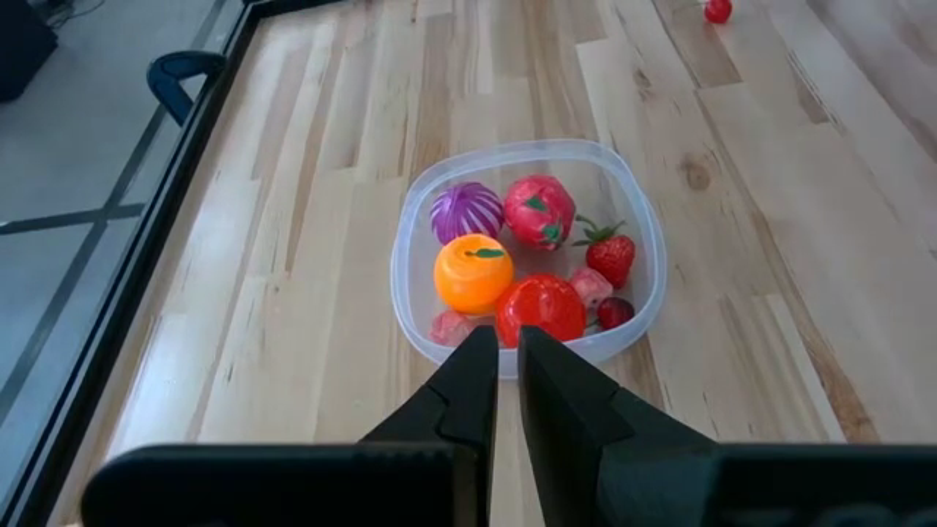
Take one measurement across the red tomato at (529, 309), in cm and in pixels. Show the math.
Physical span ≈ 5.2 cm
Opposite edges: (496, 313), (582, 303)
Span in the image = √((582 − 496)² + (313 − 303)²) = 87 px
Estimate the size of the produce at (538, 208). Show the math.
Physical span ≈ 4.7 cm
Opposite edges: (529, 244), (548, 176)
Span in the image = √((548 − 529)² + (244 − 176)²) = 71 px
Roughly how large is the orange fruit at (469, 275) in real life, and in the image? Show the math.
Physical span ≈ 5.1 cm
Opposite edges: (450, 307), (493, 239)
Span in the image = √((493 − 450)² + (307 − 239)²) = 80 px
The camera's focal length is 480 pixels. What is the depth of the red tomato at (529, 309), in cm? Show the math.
Depth = focal length × physical span / span in the image = 480 × 5.2 / 87 = 28.7 cm
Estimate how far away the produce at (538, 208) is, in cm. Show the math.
Depth = focal length × physical span / span in the image = 480 × 4.7 / 71 = 31.8 cm
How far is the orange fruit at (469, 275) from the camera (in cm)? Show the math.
Depth = focal length × physical span / span in the image = 480 × 5.1 / 80 = 30.6 cm
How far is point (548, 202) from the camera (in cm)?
30.3
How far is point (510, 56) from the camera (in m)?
0.505
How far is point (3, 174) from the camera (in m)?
2.233
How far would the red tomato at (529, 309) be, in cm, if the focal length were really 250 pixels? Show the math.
Depth = focal length × physical span / span in the image = 250 × 5.2 / 87 = 14.9 cm
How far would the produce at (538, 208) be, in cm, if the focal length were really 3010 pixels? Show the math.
Depth = focal length × physical span / span in the image = 3010 × 4.7 / 71 = 199.3 cm
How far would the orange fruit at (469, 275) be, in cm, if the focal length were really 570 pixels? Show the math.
Depth = focal length × physical span / span in the image = 570 × 5.1 / 80 = 36.3 cm
